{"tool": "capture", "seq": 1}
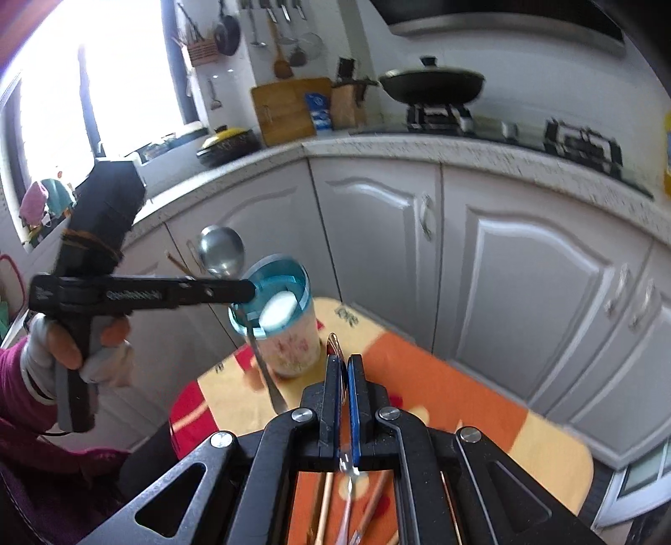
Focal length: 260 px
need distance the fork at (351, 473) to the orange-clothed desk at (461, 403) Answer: 166 mm
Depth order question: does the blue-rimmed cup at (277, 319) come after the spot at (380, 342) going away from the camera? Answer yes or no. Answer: no
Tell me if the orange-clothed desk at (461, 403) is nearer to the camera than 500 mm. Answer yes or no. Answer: yes
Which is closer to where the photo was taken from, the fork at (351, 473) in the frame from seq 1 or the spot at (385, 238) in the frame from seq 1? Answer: the fork at (351, 473) in the frame from seq 1
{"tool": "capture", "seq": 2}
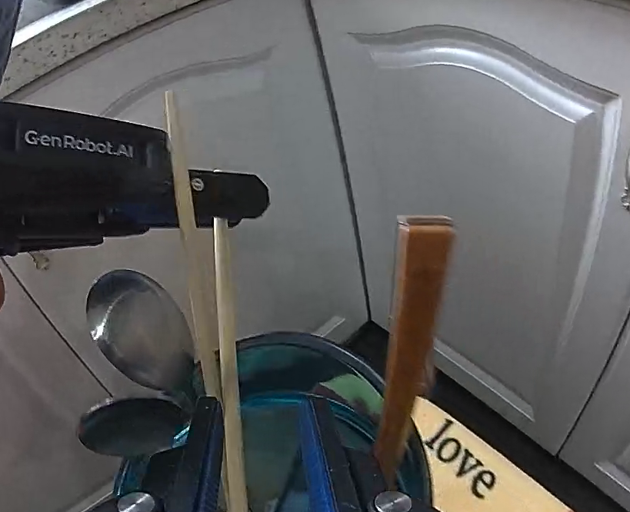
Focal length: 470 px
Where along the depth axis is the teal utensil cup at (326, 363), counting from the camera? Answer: 171 mm
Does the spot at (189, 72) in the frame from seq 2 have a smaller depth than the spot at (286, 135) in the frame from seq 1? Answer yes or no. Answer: yes
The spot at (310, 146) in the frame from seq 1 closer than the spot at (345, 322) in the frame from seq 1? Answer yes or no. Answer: no
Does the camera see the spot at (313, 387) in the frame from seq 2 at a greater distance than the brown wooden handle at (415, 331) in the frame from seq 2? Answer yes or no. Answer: yes
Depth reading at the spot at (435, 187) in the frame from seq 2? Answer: 582 mm
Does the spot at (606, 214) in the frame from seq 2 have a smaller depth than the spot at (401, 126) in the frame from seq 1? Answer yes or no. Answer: yes
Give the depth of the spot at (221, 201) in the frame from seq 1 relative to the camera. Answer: 608 mm
